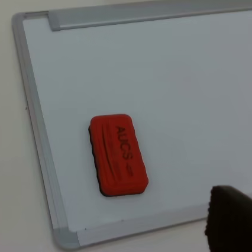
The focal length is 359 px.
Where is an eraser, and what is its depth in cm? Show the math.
Position in the image: (119, 154)
Edge pixels: (110, 114), (126, 194)
Size in pixels = √((126 − 110)² + (194 − 114)²) = 82 px
Actual size ≈ 10.8 cm
Depth = focal length × actual size ÷ size in pixels = 359 × 10.8 ÷ 82 = 47.3 cm
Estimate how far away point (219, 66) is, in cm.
58.7
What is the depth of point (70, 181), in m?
0.445
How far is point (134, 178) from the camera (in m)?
0.431
